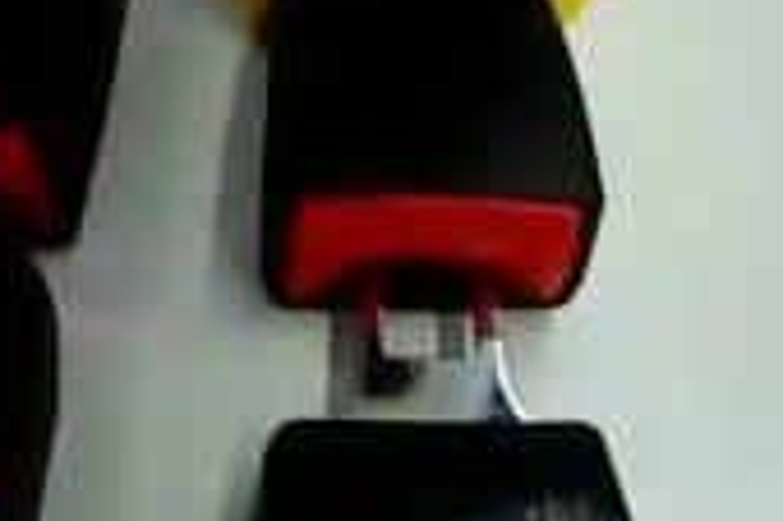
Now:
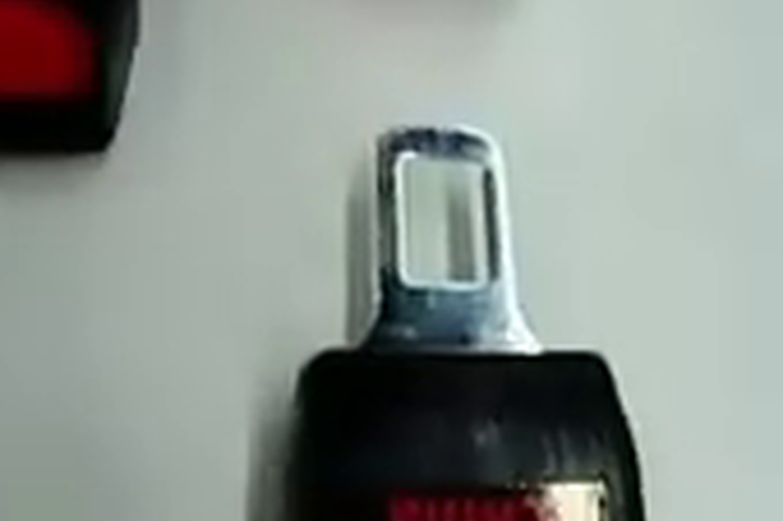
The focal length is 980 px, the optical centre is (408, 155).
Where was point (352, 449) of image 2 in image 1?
moved
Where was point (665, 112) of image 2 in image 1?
[723, 491]
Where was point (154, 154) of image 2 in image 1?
out of view
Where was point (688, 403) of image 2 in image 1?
out of view
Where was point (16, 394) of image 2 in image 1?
out of view
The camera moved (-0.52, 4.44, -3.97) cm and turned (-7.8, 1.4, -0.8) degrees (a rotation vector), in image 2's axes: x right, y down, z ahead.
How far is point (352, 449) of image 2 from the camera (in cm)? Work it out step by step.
Match in image 1: it moved, so can't triangulate
Depth by eye ≈ 13.0 cm
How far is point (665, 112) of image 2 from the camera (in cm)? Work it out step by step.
Match in image 1: (723, 491)
Lens distortion: too large to triangulate
Depth by eye ≈ 19.8 cm
